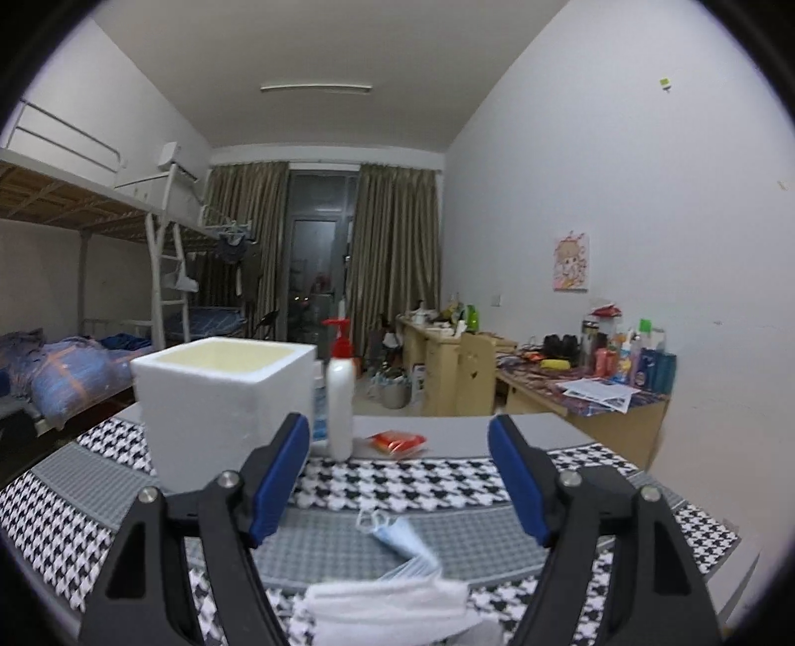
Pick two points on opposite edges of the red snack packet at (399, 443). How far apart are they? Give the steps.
Physical span ≈ 8.5 cm
Endpoints: (368, 439), (422, 447)
Span in the image = √((422 − 368)² + (447 − 439)²) = 55 px
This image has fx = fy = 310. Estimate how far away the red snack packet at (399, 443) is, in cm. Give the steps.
Depth = focal length × physical span / span in the image = 310 × 8.5 / 55 = 47.9 cm
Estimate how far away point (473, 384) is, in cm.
126.2
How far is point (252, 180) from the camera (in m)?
3.378
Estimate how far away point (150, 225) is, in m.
1.318
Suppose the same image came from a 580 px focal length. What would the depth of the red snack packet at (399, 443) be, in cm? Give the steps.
Depth = focal length × physical span / span in the image = 580 × 8.5 / 55 = 89.6 cm
